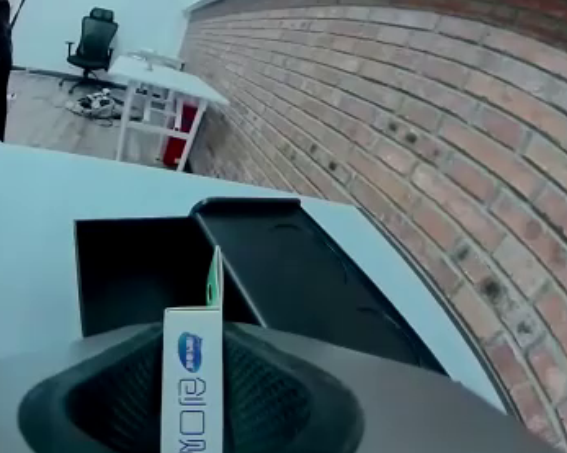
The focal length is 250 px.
distance between the bandage box at (191, 417) and the spot at pixel (239, 100) (centimetres) = 136
distance between the spot at pixel (188, 136) and the spot at pixel (301, 236) (centimetres) = 108
distance between the spot at pixel (337, 334) and the spot at pixel (191, 48) (centimetres) = 291
